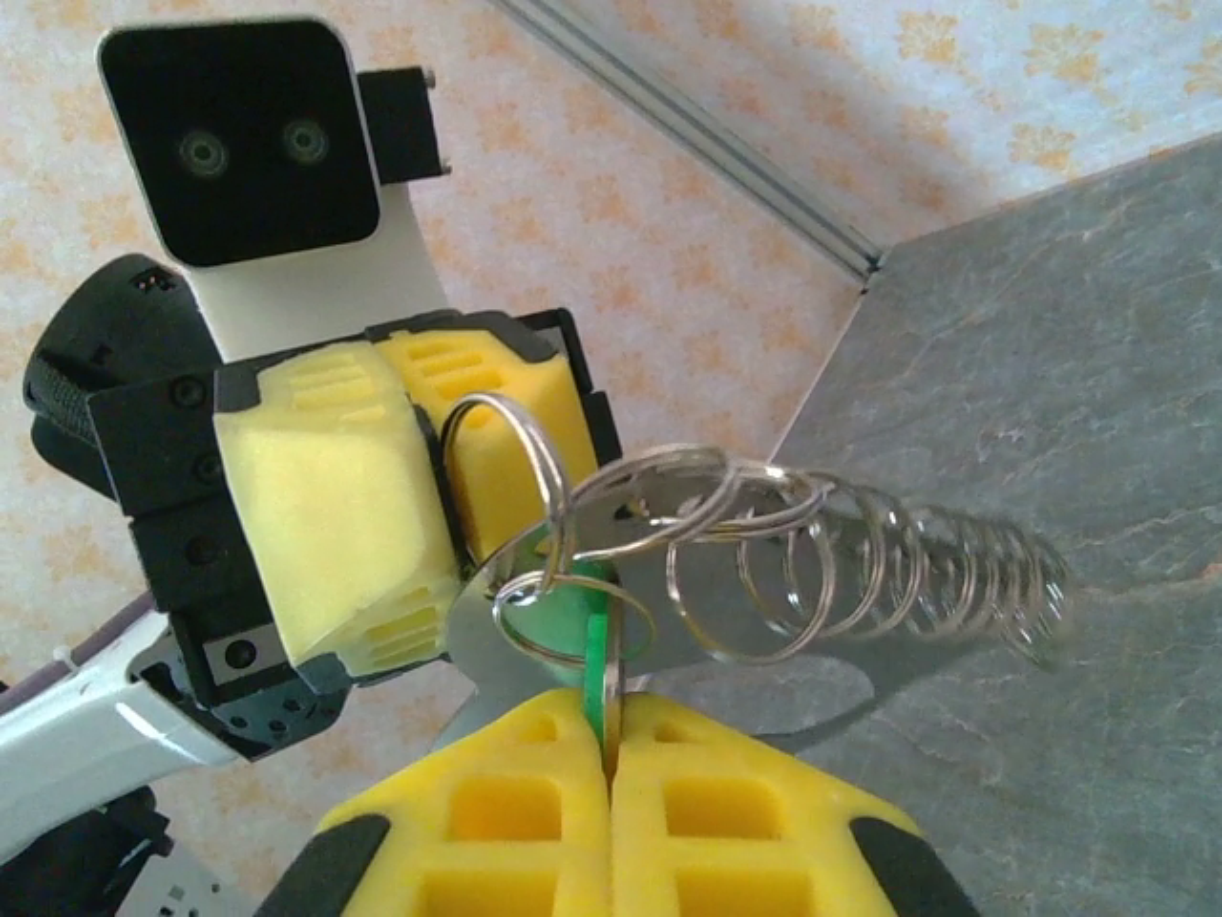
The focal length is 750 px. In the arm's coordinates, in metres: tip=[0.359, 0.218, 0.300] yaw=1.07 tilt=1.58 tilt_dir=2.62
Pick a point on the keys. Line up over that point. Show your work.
Keys: at (606, 640)
Going straight down, the gripper lands at: (621, 733)
Gap right in the picture: about 0.009 m (measured parallel to the ground, though from here the point appears left of the landing spot)
Gap up in the picture: about 0.003 m
Picture right, in the arm's axes = (cos(yaw), sin(yaw)) = (cos(1.07), sin(1.07)) = (0.480, 0.877)
Picture up, in the arm's axes = (-sin(yaw), cos(yaw)) = (-0.877, 0.480)
Move = gap right * picture right + gap up * picture up = 0.009 * (0.480, 0.877) + 0.003 * (-0.877, 0.480) = (0.002, 0.009) m
Goal = tip + move = (0.359, 0.218) + (0.002, 0.009) = (0.361, 0.227) m
Distance to move = sqrt(0.002^2 + 0.009^2) = 0.009 m
Lined up before the move (within 0.02 m)? 0.009 < 0.02, so yes
